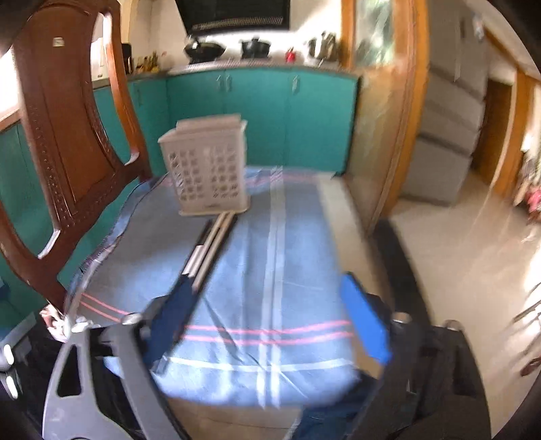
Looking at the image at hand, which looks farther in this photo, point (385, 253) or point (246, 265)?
point (385, 253)

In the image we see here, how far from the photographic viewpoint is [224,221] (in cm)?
35.7

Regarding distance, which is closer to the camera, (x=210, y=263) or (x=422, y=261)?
(x=210, y=263)

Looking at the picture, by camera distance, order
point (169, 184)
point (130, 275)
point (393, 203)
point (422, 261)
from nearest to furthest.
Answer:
point (130, 275), point (169, 184), point (422, 261), point (393, 203)

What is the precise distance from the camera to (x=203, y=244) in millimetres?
319

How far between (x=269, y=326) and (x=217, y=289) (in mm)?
81

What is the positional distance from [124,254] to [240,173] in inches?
9.99

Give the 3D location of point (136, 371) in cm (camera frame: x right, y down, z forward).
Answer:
(-4.0, 4.6, 4.1)

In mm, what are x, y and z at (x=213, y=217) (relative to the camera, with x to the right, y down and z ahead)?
(-100, -4, 375)

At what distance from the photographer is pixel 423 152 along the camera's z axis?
104.4 cm

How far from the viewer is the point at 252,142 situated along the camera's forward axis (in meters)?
1.321

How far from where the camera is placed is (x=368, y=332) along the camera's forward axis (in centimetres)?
7.7

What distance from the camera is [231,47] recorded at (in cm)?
117.9

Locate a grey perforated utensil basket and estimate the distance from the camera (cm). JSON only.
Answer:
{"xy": [208, 169], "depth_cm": 32.0}

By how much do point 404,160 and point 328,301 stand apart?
0.944 metres

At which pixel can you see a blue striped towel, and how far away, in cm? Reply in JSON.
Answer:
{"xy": [287, 270], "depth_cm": 25.8}

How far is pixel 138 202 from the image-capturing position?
41.6cm

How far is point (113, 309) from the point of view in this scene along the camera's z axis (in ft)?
0.711

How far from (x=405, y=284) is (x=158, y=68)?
2.321m
